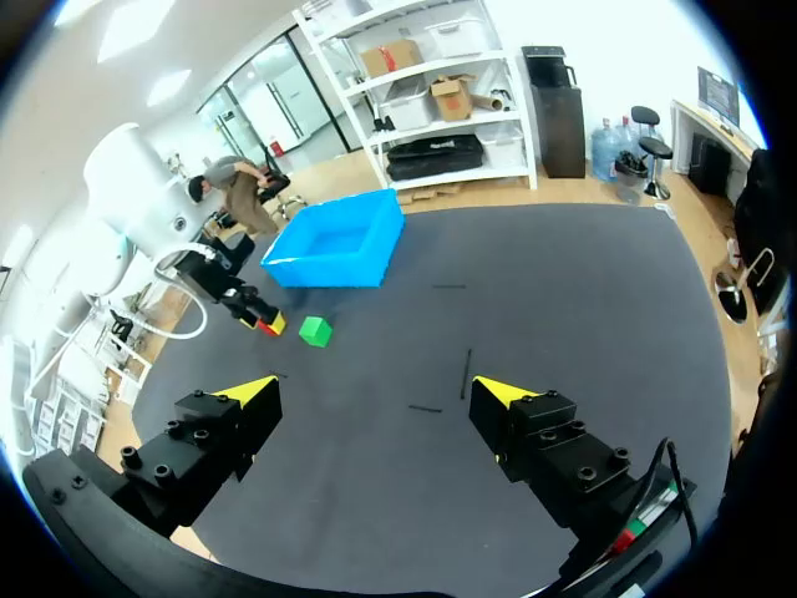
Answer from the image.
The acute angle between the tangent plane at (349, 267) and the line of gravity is 4°.
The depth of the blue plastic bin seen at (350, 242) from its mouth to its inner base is 71 mm.
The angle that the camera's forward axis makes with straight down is 43°.
